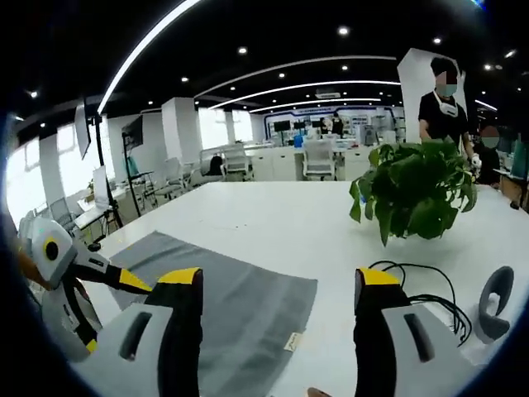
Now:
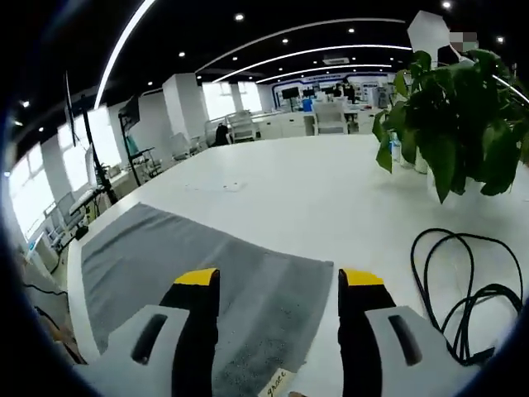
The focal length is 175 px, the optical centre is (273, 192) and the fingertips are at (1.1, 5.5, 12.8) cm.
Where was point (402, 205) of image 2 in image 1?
[363, 246]
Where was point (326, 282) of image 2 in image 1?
[312, 293]
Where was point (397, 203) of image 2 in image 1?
[359, 245]
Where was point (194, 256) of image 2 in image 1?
[225, 280]
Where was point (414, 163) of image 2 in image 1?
[371, 220]
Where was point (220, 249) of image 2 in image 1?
[247, 274]
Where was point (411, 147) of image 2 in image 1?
[370, 210]
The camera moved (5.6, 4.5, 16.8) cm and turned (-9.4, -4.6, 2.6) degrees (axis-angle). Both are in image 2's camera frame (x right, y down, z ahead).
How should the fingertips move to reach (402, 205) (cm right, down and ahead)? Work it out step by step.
Same point in image 1: (363, 246)
Lens distortion: too large to triangulate
Depth ~ 26.1 cm
Right of the camera ~ 24.2 cm
Down from the camera ~ 2.4 cm
Offset = (right, down, depth) - fingertips = (24.2, 2.4, 26.1) - (1.1, 5.5, 12.8) = (23.1, -3.1, 13.3) cm
Is that point where the fingertips would close? no
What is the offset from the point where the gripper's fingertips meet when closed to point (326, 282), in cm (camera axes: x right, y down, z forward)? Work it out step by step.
Same point in image 1: (312, 293)
Lens distortion: too large to triangulate
Depth ~ 18.0 cm
Right of the camera ~ 6.3 cm
Down from the camera ~ 10.6 cm
Offset = (right, down, depth) - fingertips = (6.3, 10.6, 18.0) - (1.1, 5.5, 12.8) = (5.2, 5.1, 5.2) cm
Is that point where the fingertips would close? no
